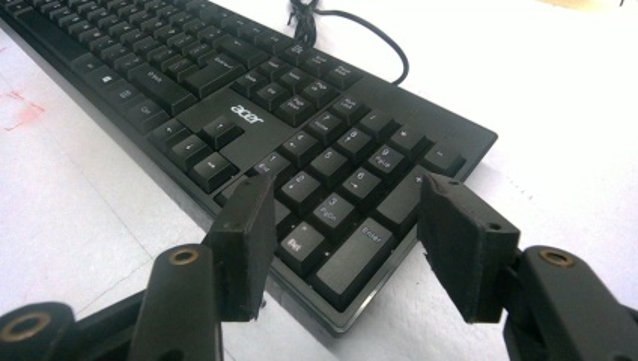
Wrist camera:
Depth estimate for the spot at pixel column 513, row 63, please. roughly 242 millimetres
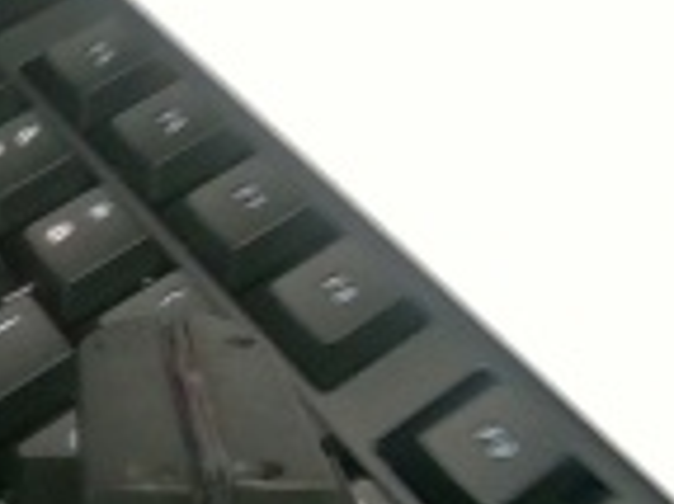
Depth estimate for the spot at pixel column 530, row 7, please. roughly 215 millimetres
